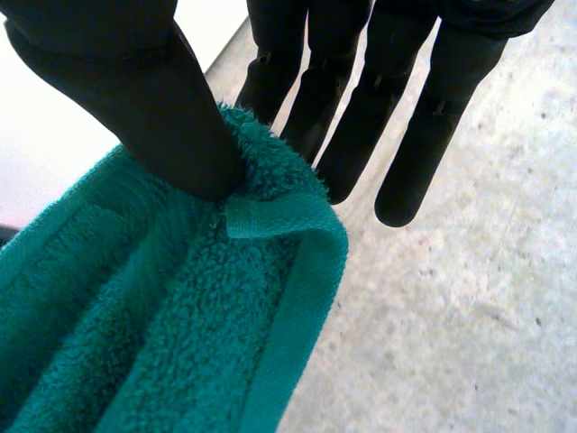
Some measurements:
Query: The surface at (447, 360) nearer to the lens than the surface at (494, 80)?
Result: yes
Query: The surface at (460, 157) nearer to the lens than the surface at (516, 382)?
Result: no
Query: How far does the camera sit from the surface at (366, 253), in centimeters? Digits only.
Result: 72.2
